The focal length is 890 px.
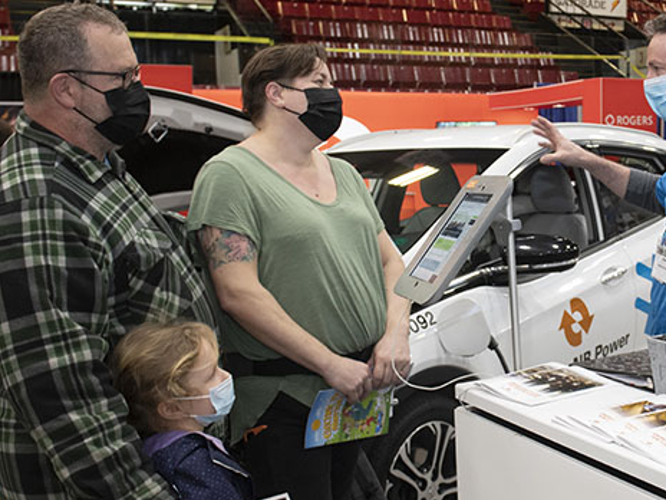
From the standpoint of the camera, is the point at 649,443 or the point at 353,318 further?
the point at 353,318

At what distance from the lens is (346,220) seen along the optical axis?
6.91 ft

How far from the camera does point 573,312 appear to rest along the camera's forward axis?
312 cm

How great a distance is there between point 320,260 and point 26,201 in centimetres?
69

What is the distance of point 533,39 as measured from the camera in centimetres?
1485

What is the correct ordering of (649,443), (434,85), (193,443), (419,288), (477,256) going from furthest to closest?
(434,85), (477,256), (419,288), (193,443), (649,443)

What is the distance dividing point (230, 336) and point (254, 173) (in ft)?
1.25

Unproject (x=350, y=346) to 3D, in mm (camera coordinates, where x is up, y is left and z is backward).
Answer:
(-230, -44, -2098)

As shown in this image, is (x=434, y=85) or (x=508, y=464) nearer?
(x=508, y=464)

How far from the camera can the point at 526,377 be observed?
1874 mm

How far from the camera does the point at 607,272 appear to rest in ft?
10.7

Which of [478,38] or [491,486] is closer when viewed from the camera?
[491,486]

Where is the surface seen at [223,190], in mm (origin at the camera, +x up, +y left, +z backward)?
(131, 240, -1986)

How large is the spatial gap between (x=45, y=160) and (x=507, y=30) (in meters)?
13.6

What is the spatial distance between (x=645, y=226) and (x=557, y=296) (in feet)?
2.19

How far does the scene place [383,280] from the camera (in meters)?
2.25

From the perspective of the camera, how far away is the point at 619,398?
167cm

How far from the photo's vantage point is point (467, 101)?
793 centimetres

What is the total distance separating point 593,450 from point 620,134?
239cm

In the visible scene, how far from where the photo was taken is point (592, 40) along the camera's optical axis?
49.5 ft

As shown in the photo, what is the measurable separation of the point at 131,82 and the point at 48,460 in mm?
727

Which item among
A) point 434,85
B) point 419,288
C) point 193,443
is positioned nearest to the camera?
point 193,443

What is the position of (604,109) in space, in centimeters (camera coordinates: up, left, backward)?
(104, -202, -645)
